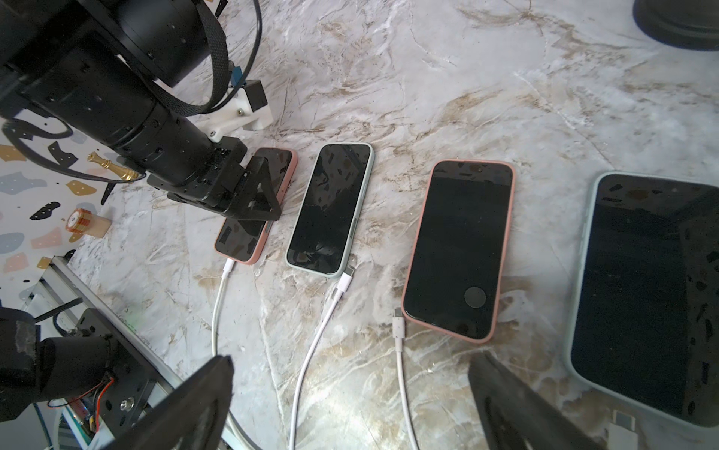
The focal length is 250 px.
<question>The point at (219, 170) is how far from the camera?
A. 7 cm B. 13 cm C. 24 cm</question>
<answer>C. 24 cm</answer>
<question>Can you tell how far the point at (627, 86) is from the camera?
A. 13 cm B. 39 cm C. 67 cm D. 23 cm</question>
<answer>D. 23 cm</answer>
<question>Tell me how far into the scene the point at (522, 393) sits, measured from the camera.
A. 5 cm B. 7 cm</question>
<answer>B. 7 cm</answer>
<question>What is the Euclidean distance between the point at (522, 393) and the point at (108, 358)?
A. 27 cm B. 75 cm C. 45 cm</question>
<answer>C. 45 cm</answer>
